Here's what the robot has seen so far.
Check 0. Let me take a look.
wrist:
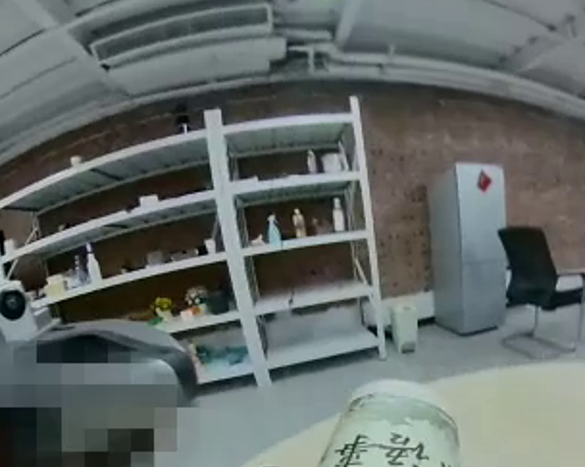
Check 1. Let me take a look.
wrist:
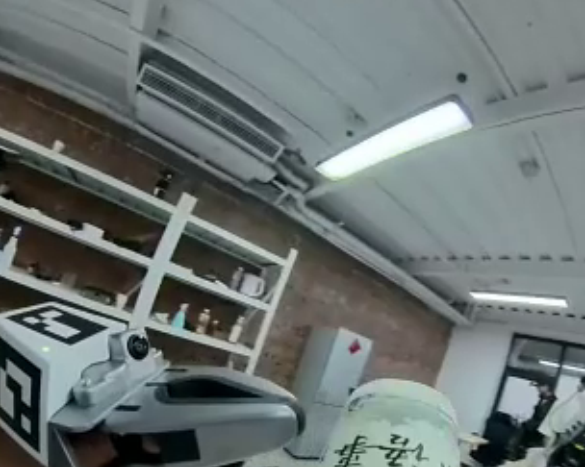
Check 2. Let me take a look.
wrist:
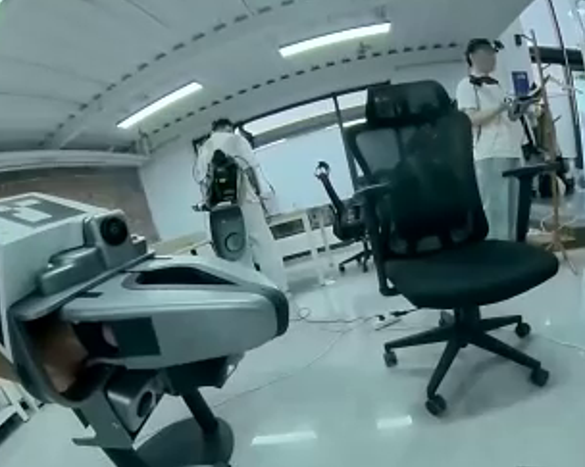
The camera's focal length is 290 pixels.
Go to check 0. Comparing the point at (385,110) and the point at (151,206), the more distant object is the point at (385,110).
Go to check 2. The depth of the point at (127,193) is 5.50m.
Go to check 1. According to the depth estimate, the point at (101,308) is 2.06m from the camera.
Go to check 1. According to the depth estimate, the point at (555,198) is 1.82m from the camera.
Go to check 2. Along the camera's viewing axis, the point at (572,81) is 4.01m out.
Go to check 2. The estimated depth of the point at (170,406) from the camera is 1.54m.
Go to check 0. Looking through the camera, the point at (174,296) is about 2.69m away.
